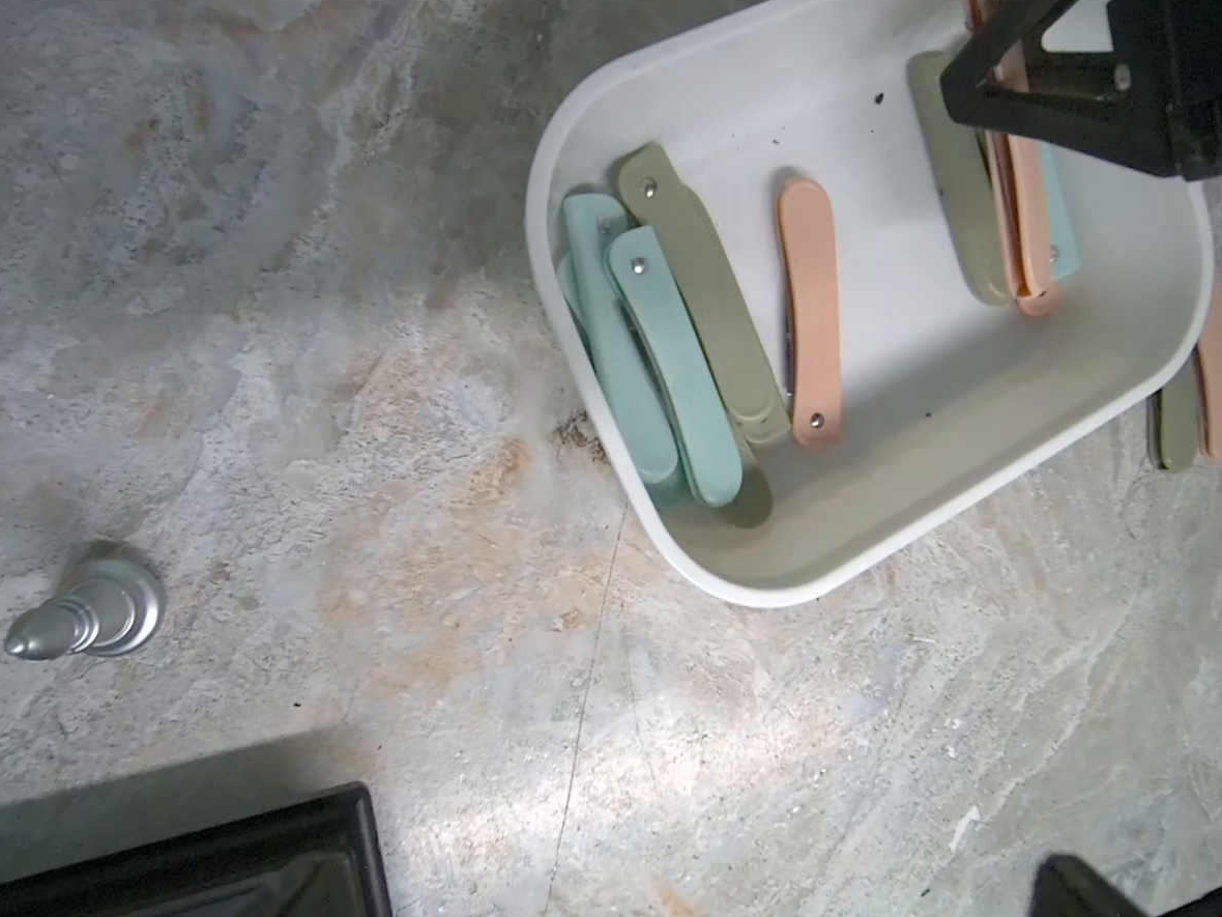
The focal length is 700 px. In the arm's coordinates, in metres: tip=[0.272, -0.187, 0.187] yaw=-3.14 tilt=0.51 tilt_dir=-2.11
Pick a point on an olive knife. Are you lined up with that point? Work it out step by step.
Olive knife: pixel (954, 193)
Going straight down, the gripper lands at: (552, 616)
Gap right in the picture ≈ 0.167 m
Gap up in the picture ≈ 0.161 m
Picture right, in the arm's axes = (cos(yaw), sin(yaw)) = (cos(-3.14), sin(-3.14)) = (-1.000, -0.002)
Picture up, in the arm's axes = (-sin(yaw), cos(yaw)) = (0.002, -1.000)
Move = gap right · picture right + gap up · picture up = 0.167 · (-1.000, -0.002) + 0.161 · (0.002, -1.000) = (-0.167, -0.161) m
New position = tip + move = (0.272, -0.187) + (-0.167, -0.161) = (0.105, -0.348) m
Length of the move = √((-0.167)² + (-0.161)²) = 0.232 m
Lined up (within 0.02 m)? 0.232 ≥ 0.02, so no
